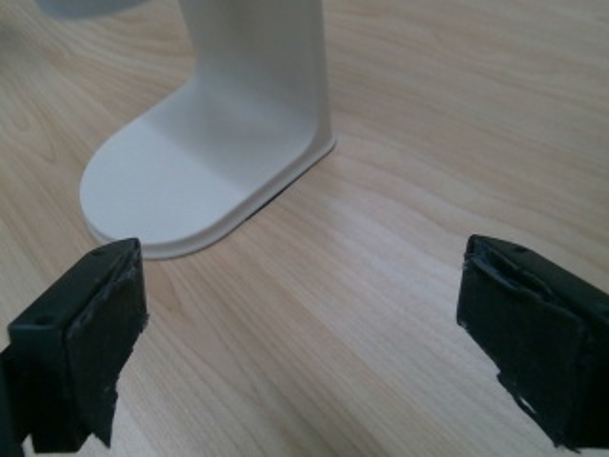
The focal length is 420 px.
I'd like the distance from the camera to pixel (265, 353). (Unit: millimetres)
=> around 161 mm
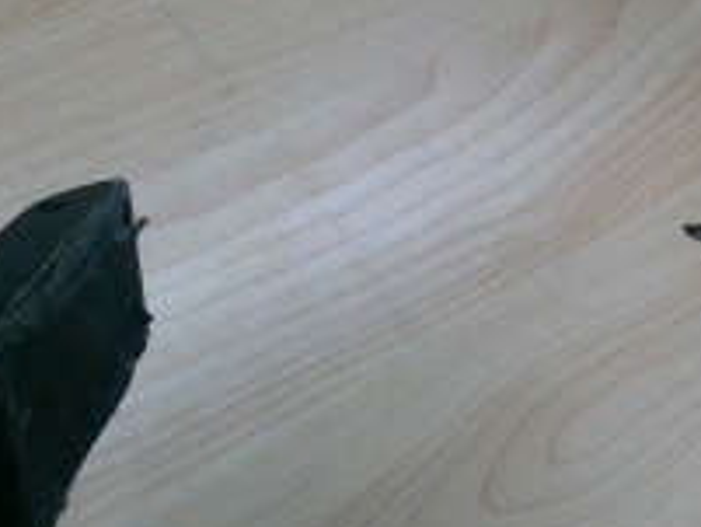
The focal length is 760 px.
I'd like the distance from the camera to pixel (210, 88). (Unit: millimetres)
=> around 246 mm
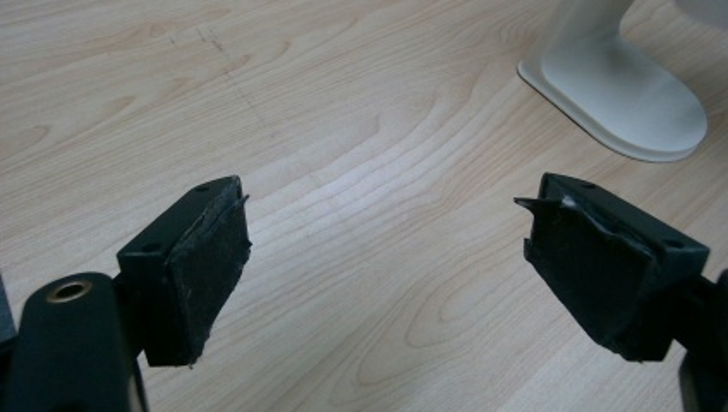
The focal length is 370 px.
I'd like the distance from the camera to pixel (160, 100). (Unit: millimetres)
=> around 242 mm
